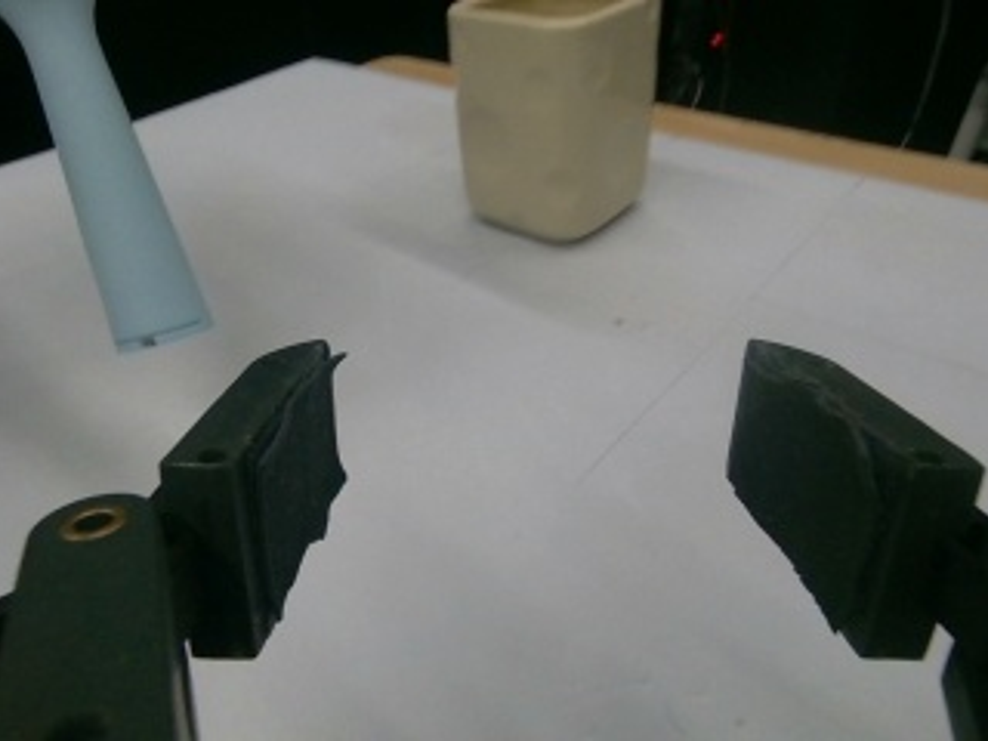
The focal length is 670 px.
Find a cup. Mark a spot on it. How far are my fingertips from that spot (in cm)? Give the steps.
Where the fingertips would meet: at (533, 422), depth ≈ 11.2 cm
Cup: at (551, 57), depth ≈ 28.2 cm
Ahead = object depth - fingertip depth = 28.2 - 11.2 = 17.0 cm
Right of the fingertips ≈ 2.2 cm
Down from the fingertips ≈ -14.2 cm
Distance = √(ahead² + right² + down²) = √(17.0² + 2.2² + (-14.2)²) = 22.3 cm
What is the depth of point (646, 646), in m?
0.183
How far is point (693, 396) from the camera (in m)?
0.254
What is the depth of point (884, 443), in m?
0.075
